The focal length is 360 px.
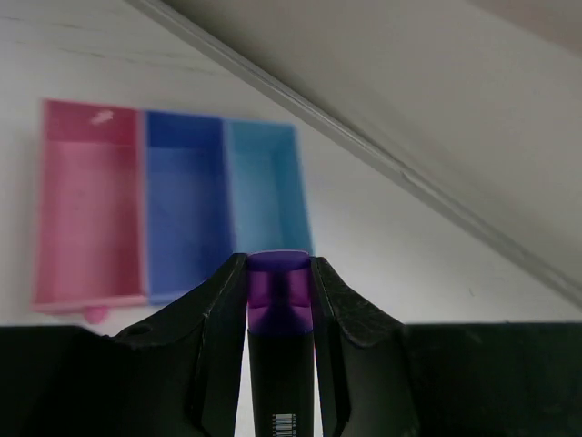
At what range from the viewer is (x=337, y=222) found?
1.465ft

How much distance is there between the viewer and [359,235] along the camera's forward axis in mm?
454

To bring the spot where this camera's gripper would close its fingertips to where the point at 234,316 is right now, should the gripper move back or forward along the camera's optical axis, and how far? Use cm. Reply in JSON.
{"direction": "back", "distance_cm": 5.1}

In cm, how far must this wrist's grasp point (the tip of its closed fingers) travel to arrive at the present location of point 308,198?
29.6

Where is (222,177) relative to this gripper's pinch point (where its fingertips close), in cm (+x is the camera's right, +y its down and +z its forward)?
(-6.4, -6.1, 19.8)

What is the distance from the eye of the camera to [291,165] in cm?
37.4

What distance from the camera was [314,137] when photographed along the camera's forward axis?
0.474 meters

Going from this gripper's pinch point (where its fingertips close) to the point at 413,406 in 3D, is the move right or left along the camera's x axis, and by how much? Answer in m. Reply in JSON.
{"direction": "right", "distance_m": 0.016}

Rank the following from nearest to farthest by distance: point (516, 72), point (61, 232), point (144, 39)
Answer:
point (61, 232)
point (516, 72)
point (144, 39)

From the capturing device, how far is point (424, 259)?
48.3cm

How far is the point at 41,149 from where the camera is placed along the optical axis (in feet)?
0.902

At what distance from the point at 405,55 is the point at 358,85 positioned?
0.247 ft

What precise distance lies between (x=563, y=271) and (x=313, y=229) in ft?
1.537

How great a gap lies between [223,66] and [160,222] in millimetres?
232

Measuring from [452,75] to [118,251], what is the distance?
0.390m

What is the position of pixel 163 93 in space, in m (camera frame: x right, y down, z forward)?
(-0.149, -0.148, 0.404)

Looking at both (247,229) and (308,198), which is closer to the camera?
(247,229)

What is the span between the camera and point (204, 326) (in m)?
0.076

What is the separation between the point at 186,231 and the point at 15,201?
5.96 inches

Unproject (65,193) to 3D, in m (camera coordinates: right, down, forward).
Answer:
(-0.212, -0.028, 0.328)

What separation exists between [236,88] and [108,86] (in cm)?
14.6

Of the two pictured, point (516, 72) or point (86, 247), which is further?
point (516, 72)

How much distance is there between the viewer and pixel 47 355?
0.032m

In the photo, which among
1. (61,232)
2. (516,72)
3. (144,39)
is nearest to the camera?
(61,232)

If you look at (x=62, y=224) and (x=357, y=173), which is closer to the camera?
(x=62, y=224)

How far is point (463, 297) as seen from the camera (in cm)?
49.0

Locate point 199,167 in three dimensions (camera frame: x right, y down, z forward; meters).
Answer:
(-0.102, -0.060, 0.387)
